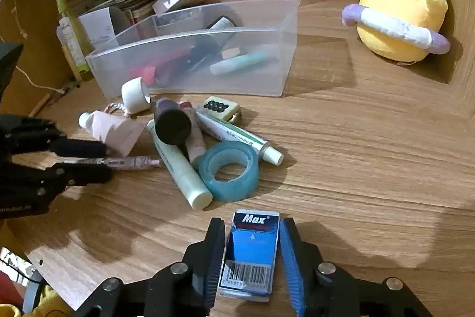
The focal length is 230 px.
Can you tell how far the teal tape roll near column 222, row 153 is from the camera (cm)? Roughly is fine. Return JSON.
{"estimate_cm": 16}
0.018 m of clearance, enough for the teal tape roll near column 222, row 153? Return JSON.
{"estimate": false}
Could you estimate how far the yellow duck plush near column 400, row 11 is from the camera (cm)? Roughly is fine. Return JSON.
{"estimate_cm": 17}
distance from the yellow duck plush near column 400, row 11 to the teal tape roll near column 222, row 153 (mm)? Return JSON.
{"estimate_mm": 263}
